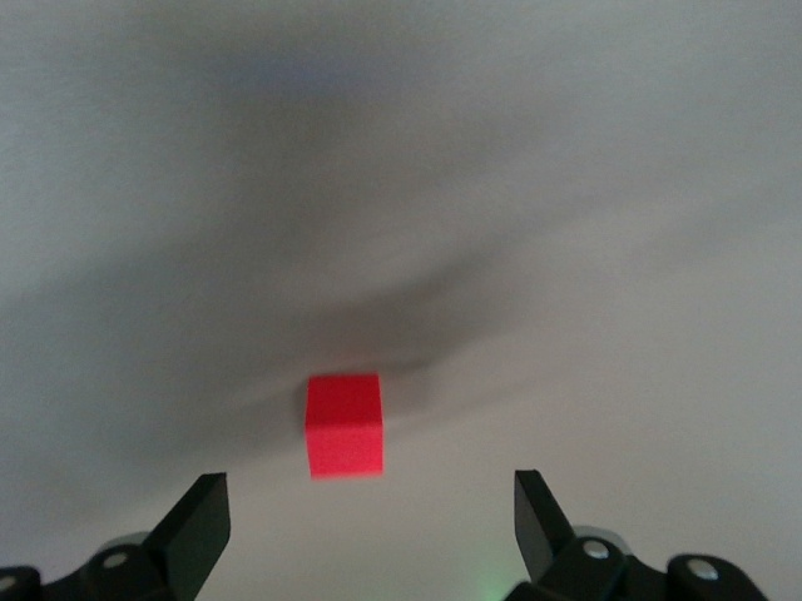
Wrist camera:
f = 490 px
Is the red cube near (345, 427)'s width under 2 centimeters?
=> No
